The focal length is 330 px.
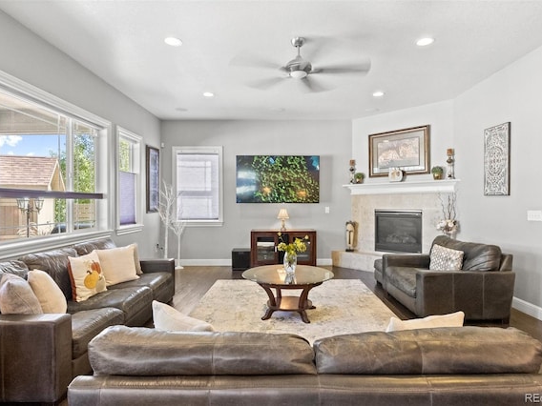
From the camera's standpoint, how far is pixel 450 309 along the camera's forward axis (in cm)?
337

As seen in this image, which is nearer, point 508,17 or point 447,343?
point 447,343

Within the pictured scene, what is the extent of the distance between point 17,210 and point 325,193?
4912 mm

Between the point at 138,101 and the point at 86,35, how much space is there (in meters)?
2.22

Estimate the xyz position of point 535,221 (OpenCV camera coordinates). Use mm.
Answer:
(2937, 206, 3511)

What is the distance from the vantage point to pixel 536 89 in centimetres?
350

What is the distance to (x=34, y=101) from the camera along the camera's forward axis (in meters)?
3.29

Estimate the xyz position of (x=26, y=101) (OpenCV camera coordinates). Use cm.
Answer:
(-236, -98, 322)

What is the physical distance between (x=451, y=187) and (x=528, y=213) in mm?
1626

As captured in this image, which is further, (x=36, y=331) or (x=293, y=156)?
(x=293, y=156)

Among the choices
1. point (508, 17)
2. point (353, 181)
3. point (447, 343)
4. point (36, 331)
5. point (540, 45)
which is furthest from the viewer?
point (353, 181)

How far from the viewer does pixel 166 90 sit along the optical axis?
4.80 metres

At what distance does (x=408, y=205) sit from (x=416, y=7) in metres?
3.74

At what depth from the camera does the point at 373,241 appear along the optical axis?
622cm

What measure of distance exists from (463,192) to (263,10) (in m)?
4.02

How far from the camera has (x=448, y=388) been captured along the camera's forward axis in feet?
3.49

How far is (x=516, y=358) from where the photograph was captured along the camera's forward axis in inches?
44.2

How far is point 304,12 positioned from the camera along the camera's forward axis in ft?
9.05

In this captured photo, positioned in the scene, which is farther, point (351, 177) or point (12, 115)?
point (351, 177)

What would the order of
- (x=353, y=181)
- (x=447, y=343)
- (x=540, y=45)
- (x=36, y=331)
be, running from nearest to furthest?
(x=447, y=343), (x=36, y=331), (x=540, y=45), (x=353, y=181)

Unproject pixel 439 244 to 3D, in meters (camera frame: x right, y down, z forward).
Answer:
(2.30, 0.57, 4.37)

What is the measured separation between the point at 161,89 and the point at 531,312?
18.1 ft

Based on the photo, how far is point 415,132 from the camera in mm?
5668
